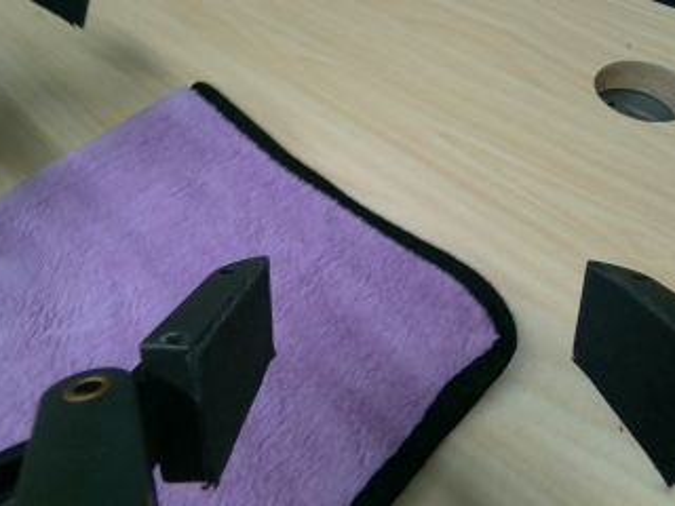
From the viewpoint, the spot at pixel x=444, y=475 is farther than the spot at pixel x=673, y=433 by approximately 0.08 m.
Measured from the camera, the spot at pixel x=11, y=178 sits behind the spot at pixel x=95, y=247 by 0.04 m.
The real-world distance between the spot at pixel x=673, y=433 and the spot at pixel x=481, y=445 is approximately 0.09 m.
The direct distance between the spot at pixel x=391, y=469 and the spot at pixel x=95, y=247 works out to 0.14 m.
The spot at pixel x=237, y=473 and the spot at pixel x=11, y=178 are 0.19 m apart.
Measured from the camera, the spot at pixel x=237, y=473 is 0.14 m away.
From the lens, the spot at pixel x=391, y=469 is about 0.13 m away.
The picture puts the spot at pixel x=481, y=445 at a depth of 0.14 m.
